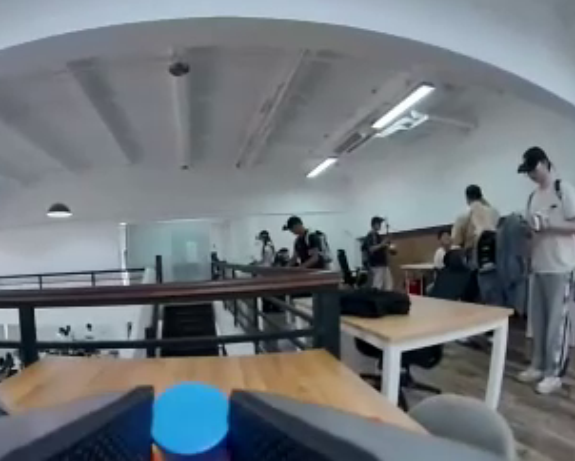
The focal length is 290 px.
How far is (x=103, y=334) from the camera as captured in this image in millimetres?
4886

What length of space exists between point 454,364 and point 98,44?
339.1 centimetres

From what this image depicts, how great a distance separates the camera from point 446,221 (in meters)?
4.55

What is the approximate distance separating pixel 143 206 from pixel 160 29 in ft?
17.64

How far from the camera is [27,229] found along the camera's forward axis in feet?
15.23

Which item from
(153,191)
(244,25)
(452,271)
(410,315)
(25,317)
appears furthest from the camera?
(153,191)

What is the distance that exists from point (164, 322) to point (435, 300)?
5189 mm

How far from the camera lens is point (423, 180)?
4.93 meters

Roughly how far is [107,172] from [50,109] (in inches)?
99.65

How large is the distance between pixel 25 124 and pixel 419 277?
23.129ft

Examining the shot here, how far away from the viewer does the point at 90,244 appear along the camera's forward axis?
17.069 feet

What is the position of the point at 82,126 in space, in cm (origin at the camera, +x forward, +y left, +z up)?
(375.5, 318.8, 180.0)

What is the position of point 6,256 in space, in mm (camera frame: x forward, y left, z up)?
(4360, 6106, -477)

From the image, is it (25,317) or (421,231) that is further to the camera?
(421,231)

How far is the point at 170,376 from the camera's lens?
0.69 meters

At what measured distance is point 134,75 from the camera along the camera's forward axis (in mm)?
3072

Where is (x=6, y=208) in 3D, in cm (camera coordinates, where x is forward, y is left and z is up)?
(446.0, 617.6, 65.2)

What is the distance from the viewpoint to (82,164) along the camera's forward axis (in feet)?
16.29

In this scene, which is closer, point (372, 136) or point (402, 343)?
point (402, 343)

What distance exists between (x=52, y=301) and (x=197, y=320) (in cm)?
505.7

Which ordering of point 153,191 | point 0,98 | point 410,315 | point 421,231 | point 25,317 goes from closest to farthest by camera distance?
point 25,317 → point 410,315 → point 0,98 → point 421,231 → point 153,191

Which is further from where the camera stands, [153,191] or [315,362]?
[153,191]

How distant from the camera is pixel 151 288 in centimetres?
95.2
